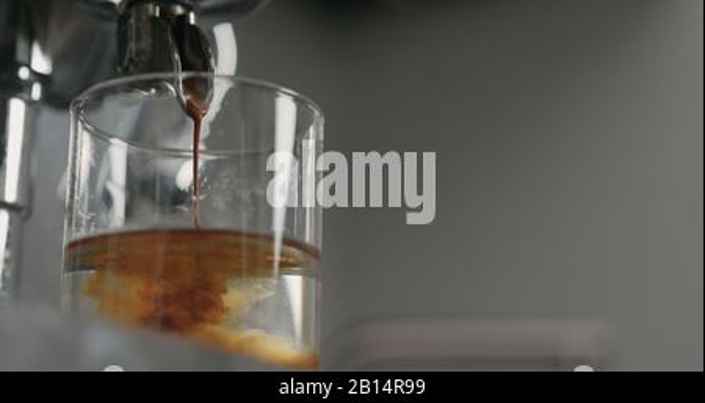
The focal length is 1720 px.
How far is the clear glass tumbler @ 198,212 from the surface at 655,132? Tell me briefly.
Straight-line distance, the clear glass tumbler @ 198,212 to the surface at 655,132: 22.5 cm.

Guess how far the glass rim @ 154,76 is from the lens. Tell me briefly.
The depth of the glass rim @ 154,76 is 47.1 cm.

depth of the clear glass tumbler @ 198,212
Tell me briefly.
The clear glass tumbler @ 198,212 appears at a camera distance of 47.2 cm.

